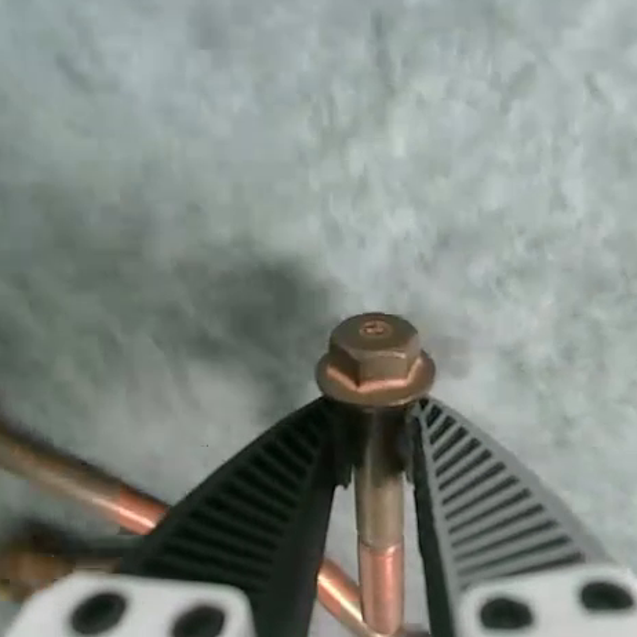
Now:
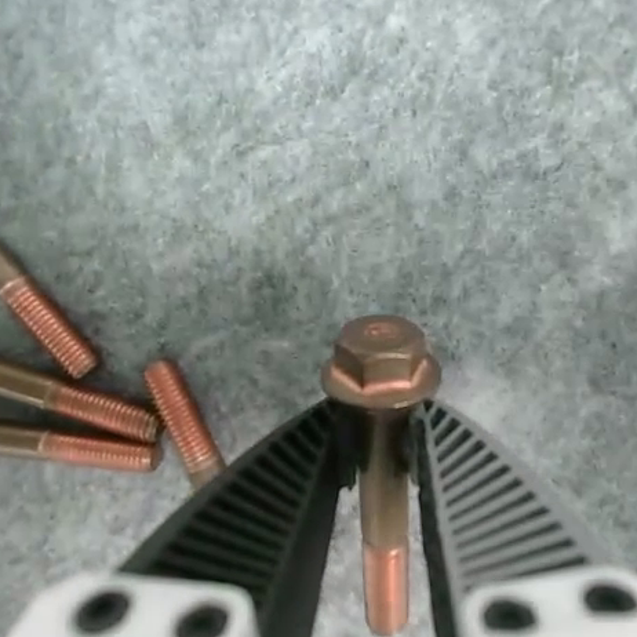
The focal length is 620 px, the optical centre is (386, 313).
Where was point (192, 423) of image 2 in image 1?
hidden
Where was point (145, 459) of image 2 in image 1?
hidden
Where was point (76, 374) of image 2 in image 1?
hidden
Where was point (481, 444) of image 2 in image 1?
on the gripper
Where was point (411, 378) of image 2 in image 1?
moved
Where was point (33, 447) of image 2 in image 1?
hidden
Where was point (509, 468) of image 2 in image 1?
on the gripper
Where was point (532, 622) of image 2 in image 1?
on the gripper
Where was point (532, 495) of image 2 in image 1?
on the gripper
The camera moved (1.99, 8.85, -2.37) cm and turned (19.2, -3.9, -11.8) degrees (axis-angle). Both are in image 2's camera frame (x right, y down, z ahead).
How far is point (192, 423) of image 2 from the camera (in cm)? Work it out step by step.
Same point in image 1: hidden, so can't triangulate
Depth ≈ 16.0 cm
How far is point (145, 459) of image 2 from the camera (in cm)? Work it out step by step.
Same point in image 1: hidden, so can't triangulate
Depth ≈ 16.4 cm
